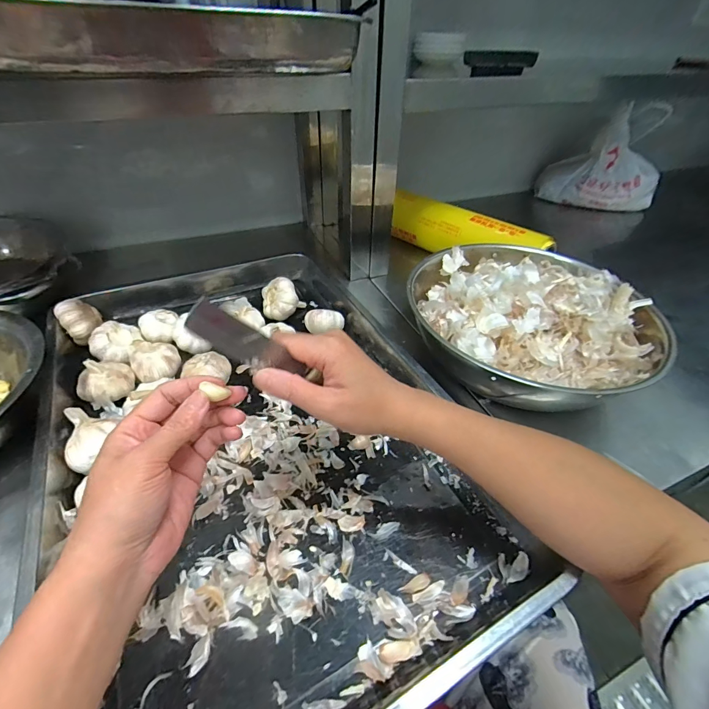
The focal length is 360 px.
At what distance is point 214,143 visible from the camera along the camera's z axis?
3.491ft

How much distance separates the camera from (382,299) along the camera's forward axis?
2.132 feet

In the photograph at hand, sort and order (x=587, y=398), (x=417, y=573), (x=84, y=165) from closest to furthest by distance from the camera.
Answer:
(x=417, y=573)
(x=587, y=398)
(x=84, y=165)

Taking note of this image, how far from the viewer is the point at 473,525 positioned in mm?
344

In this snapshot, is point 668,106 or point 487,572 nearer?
point 487,572

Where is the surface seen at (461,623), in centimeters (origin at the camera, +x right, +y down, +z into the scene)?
(8.5, 21.3, 28.7)

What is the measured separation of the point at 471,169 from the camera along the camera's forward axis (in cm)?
116.5

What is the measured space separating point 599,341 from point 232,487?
441 mm

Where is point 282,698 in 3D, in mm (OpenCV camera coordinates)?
(-51, 240, 253)

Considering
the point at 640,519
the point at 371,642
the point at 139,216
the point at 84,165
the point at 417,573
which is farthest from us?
the point at 139,216

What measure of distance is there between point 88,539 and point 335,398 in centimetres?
16.1

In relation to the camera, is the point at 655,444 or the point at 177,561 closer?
the point at 177,561

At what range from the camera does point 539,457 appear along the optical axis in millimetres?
269

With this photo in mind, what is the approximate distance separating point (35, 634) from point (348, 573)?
0.21m

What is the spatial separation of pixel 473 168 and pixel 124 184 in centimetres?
107.5

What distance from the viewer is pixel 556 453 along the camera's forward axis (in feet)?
0.90

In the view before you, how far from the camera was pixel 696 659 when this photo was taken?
0.21m

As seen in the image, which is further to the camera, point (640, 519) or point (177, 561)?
point (177, 561)

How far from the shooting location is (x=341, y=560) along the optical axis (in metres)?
0.32

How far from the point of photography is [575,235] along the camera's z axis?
3.505 ft

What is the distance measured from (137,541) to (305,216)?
0.80 metres

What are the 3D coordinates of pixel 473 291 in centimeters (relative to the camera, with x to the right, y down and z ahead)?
(14.9, -7.9, 45.5)

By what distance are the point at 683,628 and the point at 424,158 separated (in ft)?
4.36
